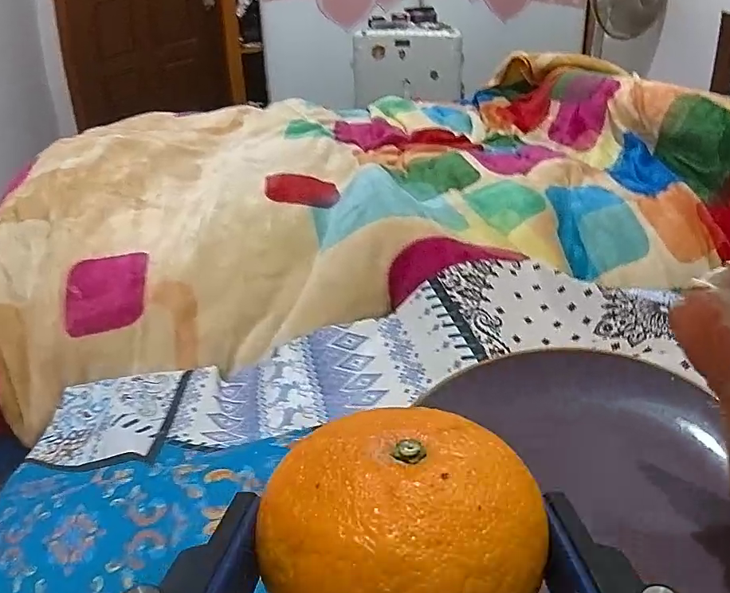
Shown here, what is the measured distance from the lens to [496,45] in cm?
182.3

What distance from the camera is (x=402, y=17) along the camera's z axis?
5.063 ft

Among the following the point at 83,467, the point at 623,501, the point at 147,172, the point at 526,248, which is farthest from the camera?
the point at 147,172

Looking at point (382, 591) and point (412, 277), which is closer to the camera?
point (382, 591)

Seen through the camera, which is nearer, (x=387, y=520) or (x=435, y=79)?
(x=387, y=520)

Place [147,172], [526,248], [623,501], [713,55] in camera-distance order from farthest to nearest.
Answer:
[713,55] → [147,172] → [526,248] → [623,501]

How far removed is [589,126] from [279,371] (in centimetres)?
67.0

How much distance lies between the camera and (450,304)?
34.9cm

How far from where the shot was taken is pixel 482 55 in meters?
1.84

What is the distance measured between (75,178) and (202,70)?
2.00 metres

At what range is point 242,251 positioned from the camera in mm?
440

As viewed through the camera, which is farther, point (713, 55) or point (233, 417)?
point (713, 55)

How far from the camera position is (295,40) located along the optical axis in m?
1.72

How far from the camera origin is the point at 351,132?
0.84 m

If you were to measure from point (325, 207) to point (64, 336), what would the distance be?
0.971ft

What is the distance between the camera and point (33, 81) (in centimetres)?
183.0

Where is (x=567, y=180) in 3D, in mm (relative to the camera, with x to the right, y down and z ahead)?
(243, -150, 555)

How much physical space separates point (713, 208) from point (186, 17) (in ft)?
7.82

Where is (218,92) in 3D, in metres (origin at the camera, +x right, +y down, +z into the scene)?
(-0.743, -1.051, 2.264)

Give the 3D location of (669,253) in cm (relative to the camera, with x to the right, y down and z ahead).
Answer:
(32.6, -5.8, 45.8)

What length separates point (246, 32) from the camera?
1.70 m

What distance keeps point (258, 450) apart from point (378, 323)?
17.1 cm

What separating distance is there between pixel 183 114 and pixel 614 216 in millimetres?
750
